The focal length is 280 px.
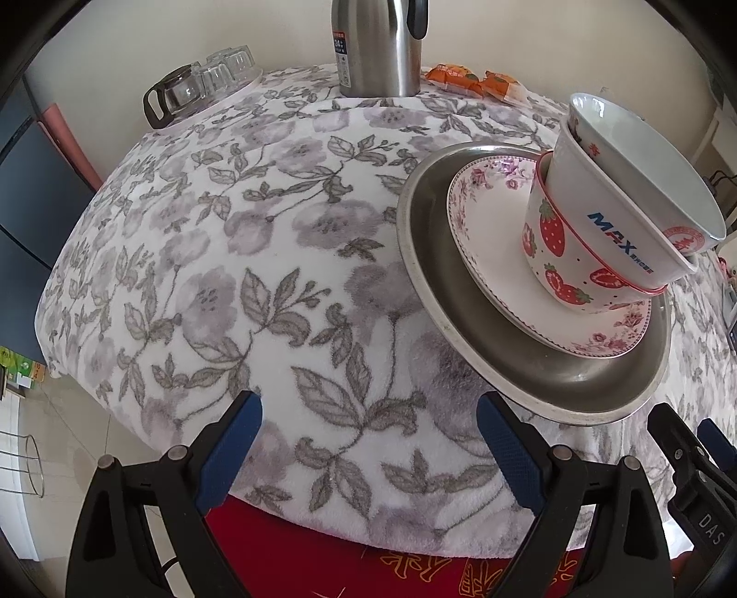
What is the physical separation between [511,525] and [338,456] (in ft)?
0.435

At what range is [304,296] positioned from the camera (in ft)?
0.693

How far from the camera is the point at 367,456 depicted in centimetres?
16.5

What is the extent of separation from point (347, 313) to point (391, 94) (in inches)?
13.37

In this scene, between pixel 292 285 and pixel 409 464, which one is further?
pixel 292 285

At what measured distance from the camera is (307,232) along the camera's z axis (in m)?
0.234

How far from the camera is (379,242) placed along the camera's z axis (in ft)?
0.737

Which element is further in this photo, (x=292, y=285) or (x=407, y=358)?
(x=292, y=285)

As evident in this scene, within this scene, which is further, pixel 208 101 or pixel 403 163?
pixel 208 101

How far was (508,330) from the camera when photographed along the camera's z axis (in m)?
0.156

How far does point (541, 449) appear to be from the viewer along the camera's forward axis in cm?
6.8

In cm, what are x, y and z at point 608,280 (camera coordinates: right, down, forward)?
(11.9, -1.8, 10.1)

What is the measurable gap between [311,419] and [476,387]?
4.45 inches

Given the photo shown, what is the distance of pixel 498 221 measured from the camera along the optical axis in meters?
0.195

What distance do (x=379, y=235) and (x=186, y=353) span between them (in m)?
0.190

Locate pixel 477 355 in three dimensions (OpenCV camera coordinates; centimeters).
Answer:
(5.0, 1.8, 12.2)

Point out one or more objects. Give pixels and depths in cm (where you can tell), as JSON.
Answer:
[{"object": "strawberry-print bowl", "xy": [548, 238], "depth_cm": 12.7}, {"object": "pink-flowered saucer plate", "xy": [506, 284], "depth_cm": 17.2}, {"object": "pale blue-white bowl", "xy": [644, 151]}, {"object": "round steel tray", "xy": [544, 382], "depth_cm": 14.3}, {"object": "floral fleece tabletop", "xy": [276, 257], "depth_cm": 22.6}]

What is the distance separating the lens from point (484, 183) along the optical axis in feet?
0.641
